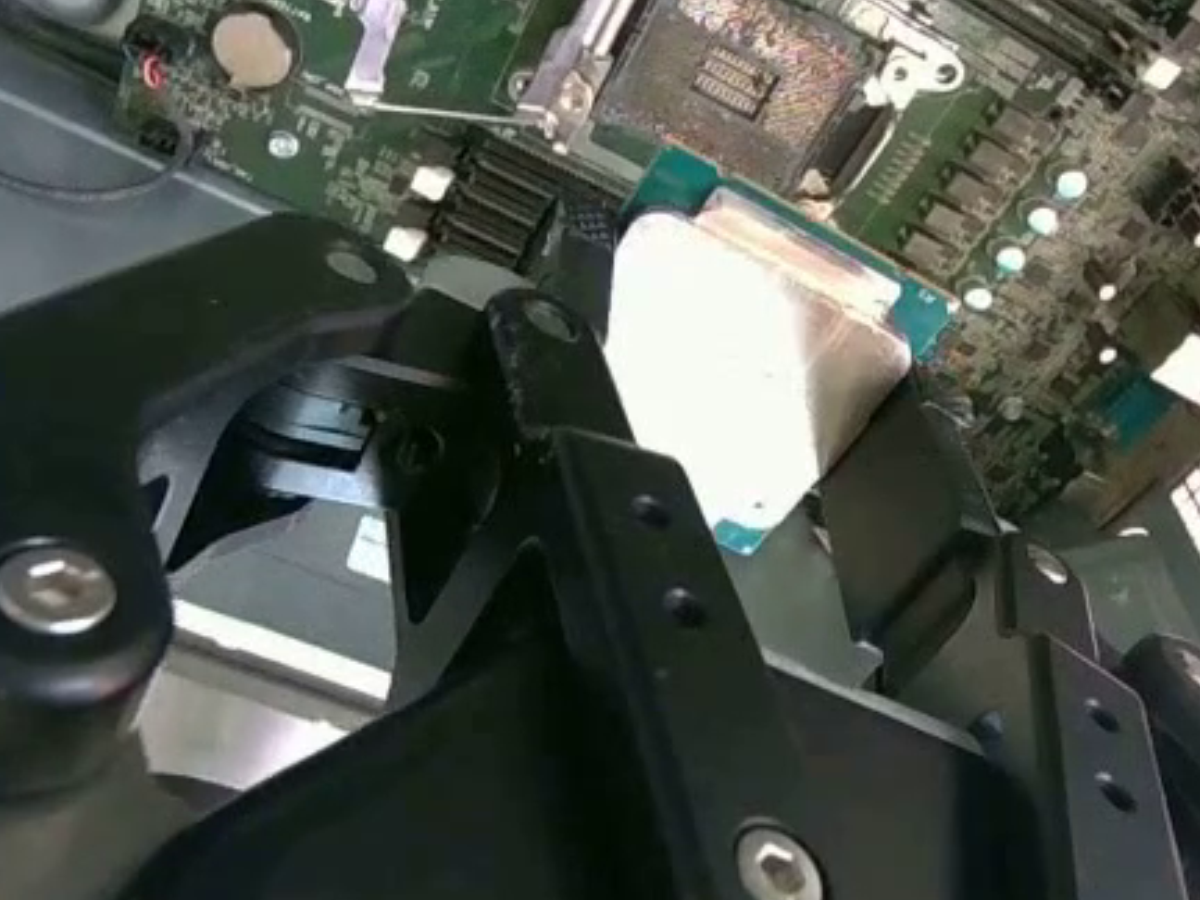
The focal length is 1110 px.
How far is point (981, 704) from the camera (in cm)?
10.0
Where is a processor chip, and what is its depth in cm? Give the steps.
Position in the image: (731, 73)
Edge pixels: (637, 29), (829, 130)
Span in pixels = sqrt((829 - 637)^2 + (130 - 29)^2) = 217 px
Real span: about 5.6 cm
Distance from the camera = focal length * real span / span in pixels = 1110 * 5.6 / 217 = 28.6 cm
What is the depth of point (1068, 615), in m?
0.11
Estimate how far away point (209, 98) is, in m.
0.29
